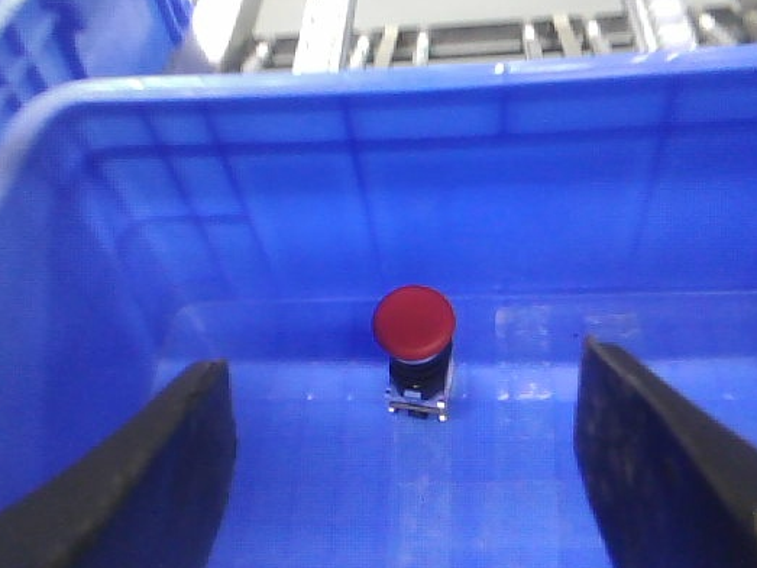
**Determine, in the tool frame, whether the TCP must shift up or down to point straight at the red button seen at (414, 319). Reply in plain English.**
In the gripper's frame, the vertical direction toward the red button seen at (414, 319) is down.

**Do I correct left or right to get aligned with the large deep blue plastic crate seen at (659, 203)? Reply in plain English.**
To center on the large deep blue plastic crate seen at (659, 203), the arm must translate right.

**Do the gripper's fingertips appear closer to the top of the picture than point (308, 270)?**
No.

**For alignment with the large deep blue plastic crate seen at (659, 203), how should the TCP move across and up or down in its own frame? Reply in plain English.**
To line the gripper up with the large deep blue plastic crate seen at (659, 203) in its own frame, it should move 5.0 inches to the right and 1.9 inches down.

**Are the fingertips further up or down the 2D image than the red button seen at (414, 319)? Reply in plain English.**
The fingertips are further down in the 2D image.

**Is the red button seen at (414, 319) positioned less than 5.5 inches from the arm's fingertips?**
no

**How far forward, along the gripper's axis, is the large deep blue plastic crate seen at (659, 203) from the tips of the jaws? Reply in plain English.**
The large deep blue plastic crate seen at (659, 203) lies ahead of the gripper tips, along the gripper axis, by 9.2 inches.

